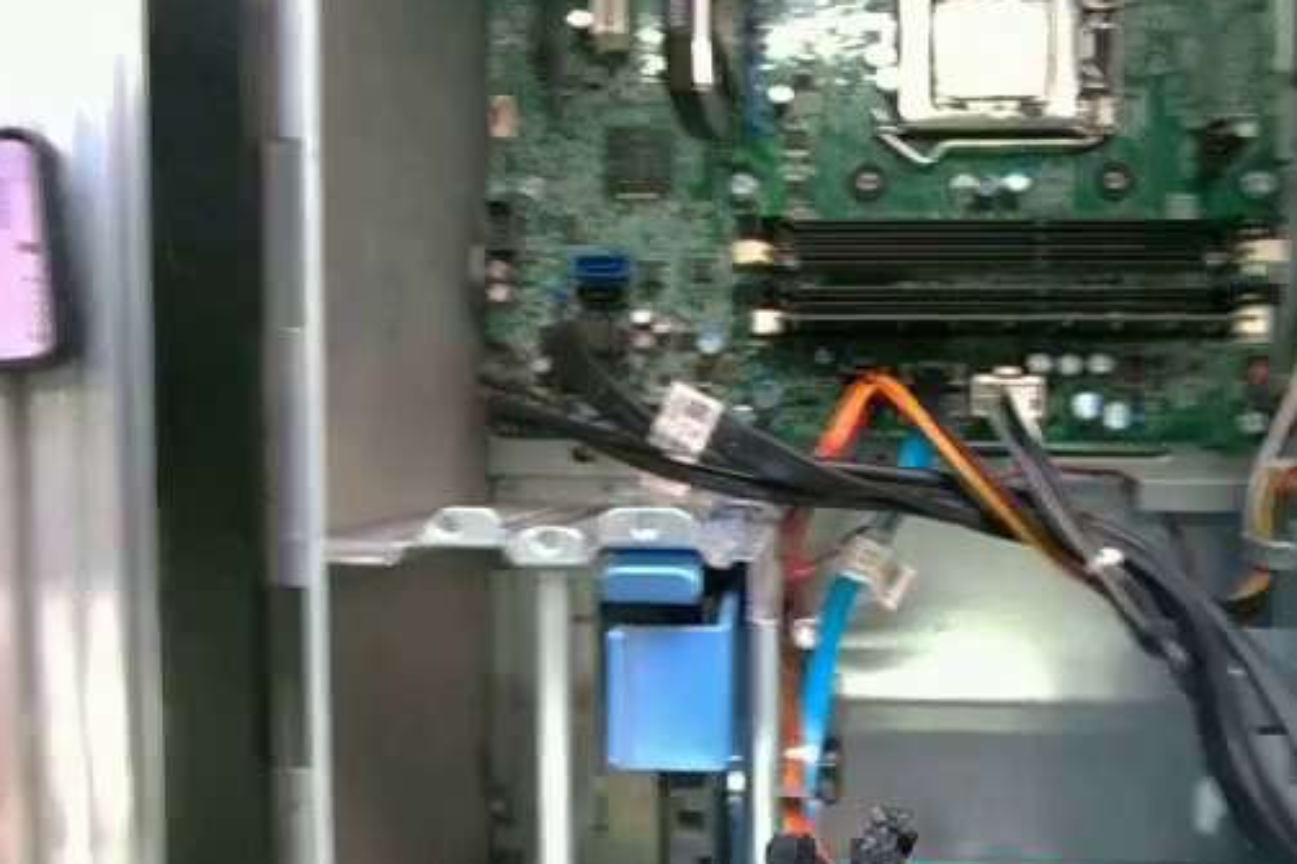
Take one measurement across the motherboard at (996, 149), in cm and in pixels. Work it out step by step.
Real size ~ 24.5 cm
Endpoints: (491, 149), (1277, 149)
Size in pixels = 1277 - 491 = 786 px
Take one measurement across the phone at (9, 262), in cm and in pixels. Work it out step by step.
Real size ~ 8.0 cm
Endpoints: (9, 130), (9, 370)
Size in pixels = 370 - 130 = 240 px
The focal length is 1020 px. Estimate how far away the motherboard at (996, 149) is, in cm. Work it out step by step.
Distance from the camera = focal length * real size / size in pixels = 1020 * 24.5 / 786 = 31.8 cm
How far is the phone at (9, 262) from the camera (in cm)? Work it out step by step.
Distance from the camera = focal length * real size / size in pixels = 1020 * 8.0 / 240 = 34.0 cm
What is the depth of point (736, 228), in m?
0.319
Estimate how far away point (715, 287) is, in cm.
32.1
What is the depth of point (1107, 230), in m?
0.309
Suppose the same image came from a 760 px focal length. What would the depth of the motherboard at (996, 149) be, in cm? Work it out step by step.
Distance from the camera = focal length * real size / size in pixels = 760 * 24.5 / 786 = 23.7 cm
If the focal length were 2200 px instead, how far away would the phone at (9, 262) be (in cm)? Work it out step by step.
Distance from the camera = focal length * real size / size in pixels = 2200 * 8.0 / 240 = 73.3 cm
